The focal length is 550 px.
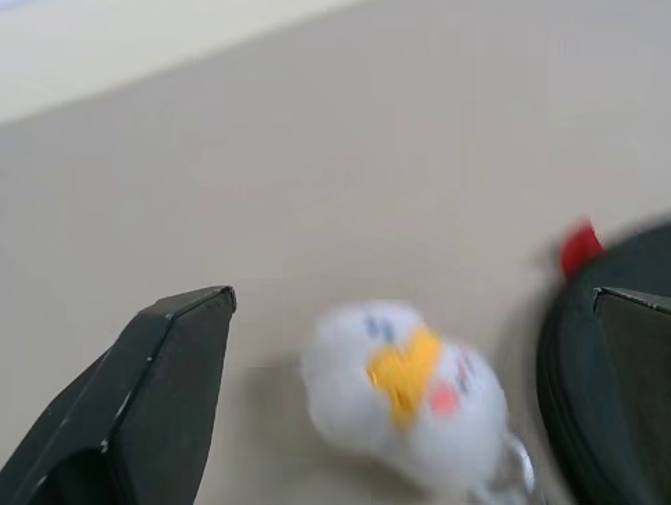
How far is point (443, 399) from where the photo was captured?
0.167 m

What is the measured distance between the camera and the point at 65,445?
0.062 m

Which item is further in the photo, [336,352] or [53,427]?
[336,352]

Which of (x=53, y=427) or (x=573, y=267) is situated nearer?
(x=53, y=427)

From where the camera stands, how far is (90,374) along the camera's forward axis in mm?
71

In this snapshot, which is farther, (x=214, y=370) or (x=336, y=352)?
(x=336, y=352)

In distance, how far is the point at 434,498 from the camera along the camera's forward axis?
18.0 centimetres

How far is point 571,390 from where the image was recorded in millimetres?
195

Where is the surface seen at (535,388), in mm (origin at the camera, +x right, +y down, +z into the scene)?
(76, 52, 205)

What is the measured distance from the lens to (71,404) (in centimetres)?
6.7

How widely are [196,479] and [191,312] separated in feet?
0.082

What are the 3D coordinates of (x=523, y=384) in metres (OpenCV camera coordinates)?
(0.071, 0.050, 0.206)

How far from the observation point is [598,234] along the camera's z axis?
249mm

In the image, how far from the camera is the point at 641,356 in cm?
8.7

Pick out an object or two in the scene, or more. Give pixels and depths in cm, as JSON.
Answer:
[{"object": "small white toy", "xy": [406, 390], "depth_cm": 16.8}]

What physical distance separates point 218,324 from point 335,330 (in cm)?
8.9
